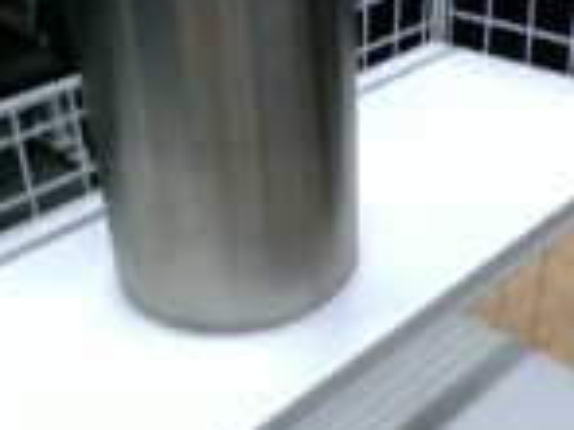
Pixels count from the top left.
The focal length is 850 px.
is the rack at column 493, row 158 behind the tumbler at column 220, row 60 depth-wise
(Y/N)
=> Y
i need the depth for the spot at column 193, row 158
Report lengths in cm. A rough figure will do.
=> about 24 cm
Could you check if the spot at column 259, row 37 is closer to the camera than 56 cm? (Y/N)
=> Y
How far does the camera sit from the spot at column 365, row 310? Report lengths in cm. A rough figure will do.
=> about 28 cm
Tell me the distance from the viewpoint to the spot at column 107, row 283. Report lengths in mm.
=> about 300 mm
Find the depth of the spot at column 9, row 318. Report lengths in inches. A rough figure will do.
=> about 11 in
